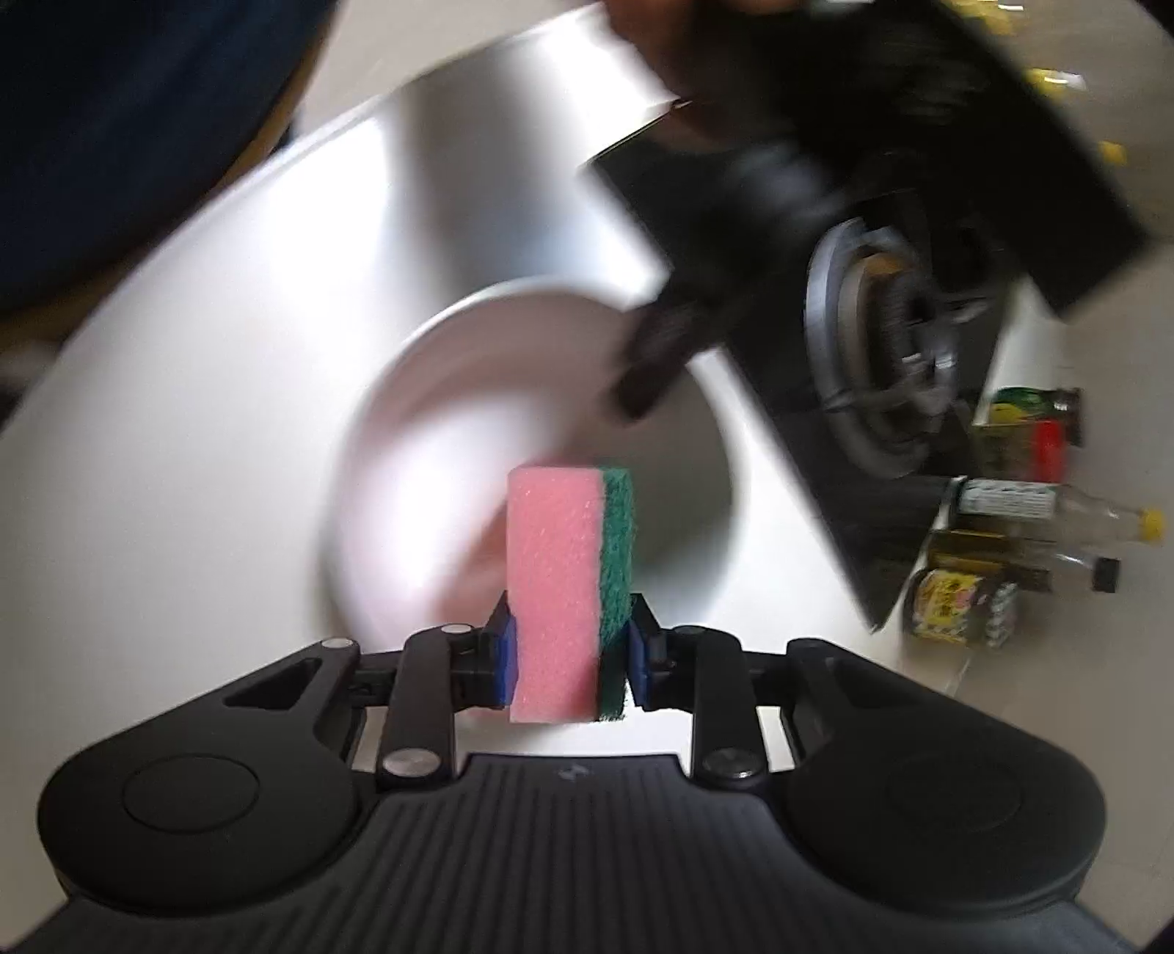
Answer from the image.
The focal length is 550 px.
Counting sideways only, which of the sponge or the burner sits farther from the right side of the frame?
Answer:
the sponge
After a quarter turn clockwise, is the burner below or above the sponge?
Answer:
below
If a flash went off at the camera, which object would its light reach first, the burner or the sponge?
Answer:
the sponge
